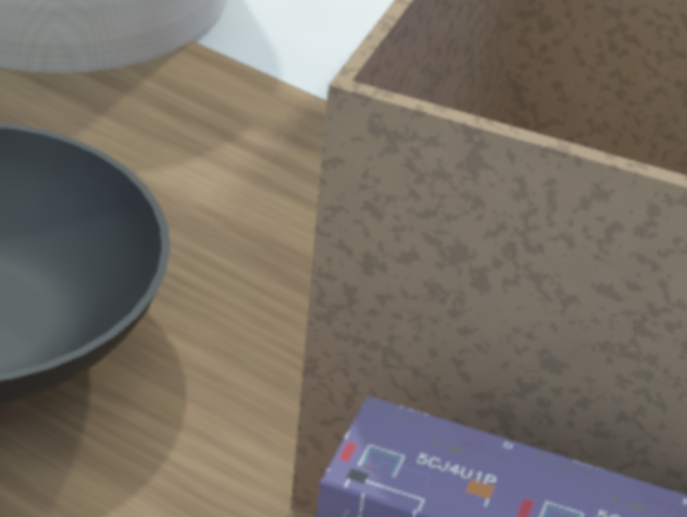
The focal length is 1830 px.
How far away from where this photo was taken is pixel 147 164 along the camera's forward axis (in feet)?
2.51

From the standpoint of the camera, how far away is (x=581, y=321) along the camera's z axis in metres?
0.53

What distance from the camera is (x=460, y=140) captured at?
1.664 feet

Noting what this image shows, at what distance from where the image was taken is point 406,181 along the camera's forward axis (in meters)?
0.52

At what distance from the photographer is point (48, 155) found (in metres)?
0.71

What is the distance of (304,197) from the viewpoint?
756 mm

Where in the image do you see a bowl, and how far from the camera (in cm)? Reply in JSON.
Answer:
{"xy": [17, 258], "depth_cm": 70.3}

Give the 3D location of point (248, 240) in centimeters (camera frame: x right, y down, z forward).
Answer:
(-3.8, -0.7, 73.1)

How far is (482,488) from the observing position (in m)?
0.51

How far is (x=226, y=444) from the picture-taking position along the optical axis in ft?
2.10

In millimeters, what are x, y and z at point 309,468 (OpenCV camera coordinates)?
(-11, 69, 604)
